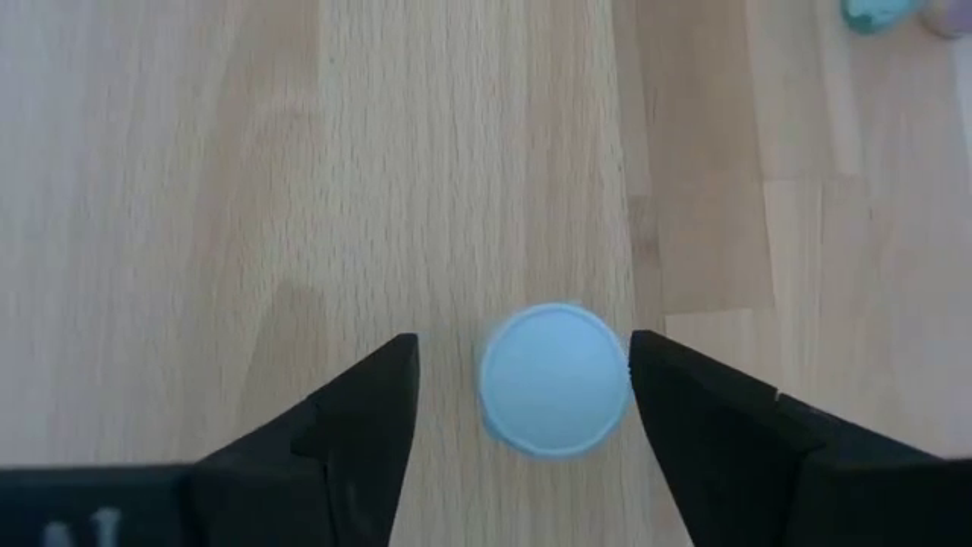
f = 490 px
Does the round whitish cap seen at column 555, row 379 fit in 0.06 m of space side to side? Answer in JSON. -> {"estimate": true}
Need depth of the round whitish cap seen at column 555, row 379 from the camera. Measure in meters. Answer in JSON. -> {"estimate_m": 0.083}
